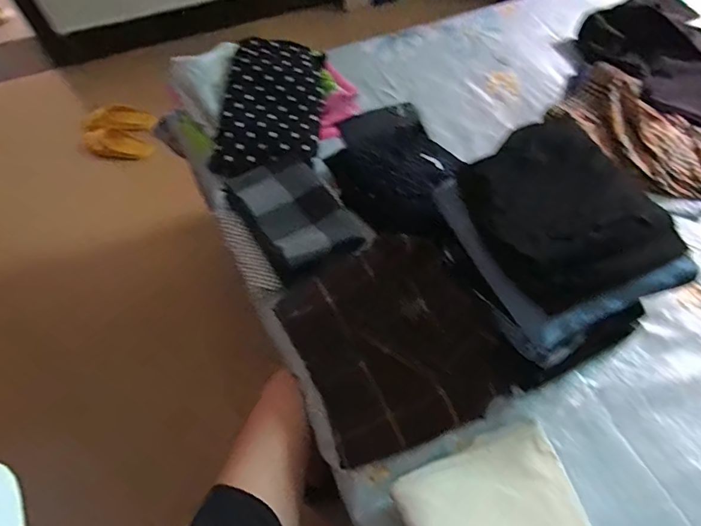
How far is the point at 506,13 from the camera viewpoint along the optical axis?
110.0 centimetres

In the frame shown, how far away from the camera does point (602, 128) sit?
0.799 meters

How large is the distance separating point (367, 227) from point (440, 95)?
0.419 m

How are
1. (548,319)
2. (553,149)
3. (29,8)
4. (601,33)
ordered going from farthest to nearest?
(29,8) > (601,33) > (553,149) > (548,319)

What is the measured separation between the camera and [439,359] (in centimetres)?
61.2

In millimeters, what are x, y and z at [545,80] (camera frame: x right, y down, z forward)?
(436, -408, 967)

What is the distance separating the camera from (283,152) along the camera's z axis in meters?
0.848

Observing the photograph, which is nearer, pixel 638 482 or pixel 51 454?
pixel 638 482

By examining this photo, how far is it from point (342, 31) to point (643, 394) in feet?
6.718

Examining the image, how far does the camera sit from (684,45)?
0.986m

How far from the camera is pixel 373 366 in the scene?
24.68 inches

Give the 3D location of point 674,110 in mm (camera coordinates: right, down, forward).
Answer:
(697, -329, 907)

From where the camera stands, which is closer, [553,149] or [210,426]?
[553,149]

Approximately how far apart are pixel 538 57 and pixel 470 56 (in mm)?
157

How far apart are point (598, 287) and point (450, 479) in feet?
0.935

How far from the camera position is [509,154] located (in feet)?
1.909

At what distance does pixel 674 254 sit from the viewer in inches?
20.66

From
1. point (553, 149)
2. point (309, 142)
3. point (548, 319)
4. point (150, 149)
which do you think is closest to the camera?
point (548, 319)

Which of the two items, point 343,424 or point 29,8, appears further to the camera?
point 29,8

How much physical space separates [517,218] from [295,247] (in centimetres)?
33.7

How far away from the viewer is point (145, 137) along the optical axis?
5.290ft

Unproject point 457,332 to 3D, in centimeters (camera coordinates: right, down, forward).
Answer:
(14.9, 9.7, 61.0)

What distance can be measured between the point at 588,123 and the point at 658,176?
160 mm
